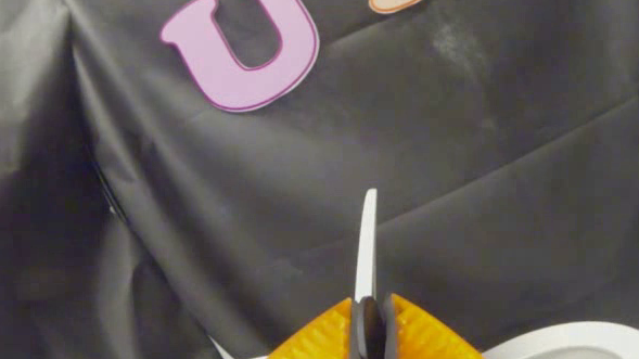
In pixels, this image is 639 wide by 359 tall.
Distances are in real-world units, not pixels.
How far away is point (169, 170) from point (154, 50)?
310 mm

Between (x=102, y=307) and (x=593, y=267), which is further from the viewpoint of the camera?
(x=593, y=267)

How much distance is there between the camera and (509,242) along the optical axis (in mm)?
612

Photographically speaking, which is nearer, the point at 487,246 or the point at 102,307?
the point at 102,307

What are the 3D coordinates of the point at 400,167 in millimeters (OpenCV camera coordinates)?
(148, -25, 637)

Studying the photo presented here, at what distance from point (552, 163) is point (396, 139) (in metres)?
0.316

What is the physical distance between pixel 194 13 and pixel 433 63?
1.685 feet

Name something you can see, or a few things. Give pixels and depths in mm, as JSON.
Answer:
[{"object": "black cloth wall", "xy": [490, 120], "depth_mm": 595}]

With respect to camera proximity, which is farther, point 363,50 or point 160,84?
point 160,84

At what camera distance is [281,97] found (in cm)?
65.8

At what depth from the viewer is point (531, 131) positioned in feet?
1.908

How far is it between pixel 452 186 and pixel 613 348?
43.6cm

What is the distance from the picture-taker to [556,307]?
602 mm

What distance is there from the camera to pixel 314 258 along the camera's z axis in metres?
0.686

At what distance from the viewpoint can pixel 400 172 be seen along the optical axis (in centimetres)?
63.8

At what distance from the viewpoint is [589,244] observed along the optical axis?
1.890 ft

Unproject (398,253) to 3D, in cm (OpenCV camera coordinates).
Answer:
(14.8, 16.3, 65.5)

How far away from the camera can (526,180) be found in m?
0.594
